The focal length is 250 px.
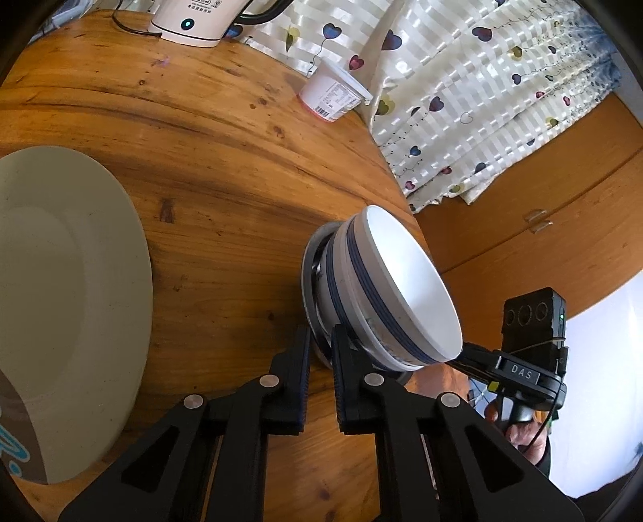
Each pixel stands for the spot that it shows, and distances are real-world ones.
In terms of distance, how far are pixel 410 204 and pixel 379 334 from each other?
1.04m

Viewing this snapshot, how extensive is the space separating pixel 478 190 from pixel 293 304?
3.453 feet

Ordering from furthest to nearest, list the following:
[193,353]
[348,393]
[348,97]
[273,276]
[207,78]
[348,97] > [207,78] > [273,276] > [193,353] > [348,393]

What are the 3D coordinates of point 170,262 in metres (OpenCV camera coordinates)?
(-0.085, -0.004, 0.123)

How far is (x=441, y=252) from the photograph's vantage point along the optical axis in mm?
1006

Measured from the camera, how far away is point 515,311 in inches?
8.38

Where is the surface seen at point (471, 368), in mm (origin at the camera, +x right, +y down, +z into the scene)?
(165, 108, 215)

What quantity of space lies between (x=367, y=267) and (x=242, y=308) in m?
0.08

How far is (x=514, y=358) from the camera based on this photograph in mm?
142

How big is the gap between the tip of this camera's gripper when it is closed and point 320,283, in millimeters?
27

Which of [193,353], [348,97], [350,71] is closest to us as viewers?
[193,353]

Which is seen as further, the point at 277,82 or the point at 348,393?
the point at 277,82

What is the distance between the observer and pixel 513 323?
21.0cm

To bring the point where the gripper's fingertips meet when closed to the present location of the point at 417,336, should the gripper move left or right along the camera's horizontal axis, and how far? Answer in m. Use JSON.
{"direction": "right", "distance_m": 0.046}

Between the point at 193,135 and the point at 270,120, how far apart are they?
4.89 inches

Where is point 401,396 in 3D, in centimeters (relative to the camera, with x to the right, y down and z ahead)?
(2.6, 4.1, 6.9)

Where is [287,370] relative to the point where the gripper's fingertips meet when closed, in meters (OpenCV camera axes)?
(-0.012, 0.003, -0.044)

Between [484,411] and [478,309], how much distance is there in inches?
33.17

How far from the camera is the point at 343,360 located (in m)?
0.09

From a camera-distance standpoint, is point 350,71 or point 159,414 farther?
point 350,71

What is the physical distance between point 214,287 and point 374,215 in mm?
106

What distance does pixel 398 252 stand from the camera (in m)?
0.17

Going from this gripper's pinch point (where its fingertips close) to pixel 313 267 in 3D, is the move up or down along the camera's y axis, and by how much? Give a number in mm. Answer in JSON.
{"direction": "up", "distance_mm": 36}

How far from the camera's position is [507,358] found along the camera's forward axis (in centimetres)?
14.5

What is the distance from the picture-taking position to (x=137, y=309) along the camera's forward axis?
74mm

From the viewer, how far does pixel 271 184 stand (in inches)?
8.28
